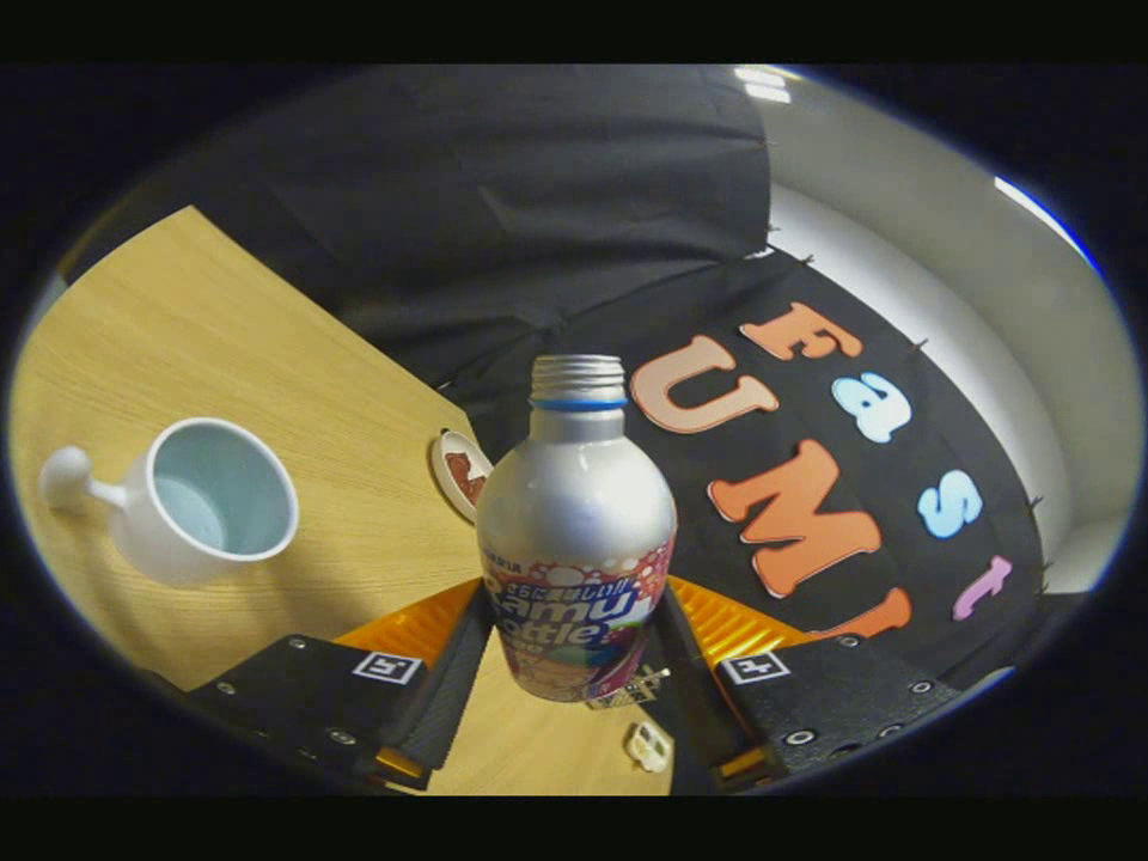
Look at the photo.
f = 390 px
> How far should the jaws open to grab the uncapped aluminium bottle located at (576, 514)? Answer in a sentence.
The uncapped aluminium bottle located at (576, 514) measures 5.9 cm across.
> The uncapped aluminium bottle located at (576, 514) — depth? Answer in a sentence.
The depth of the uncapped aluminium bottle located at (576, 514) is 9.9 cm.
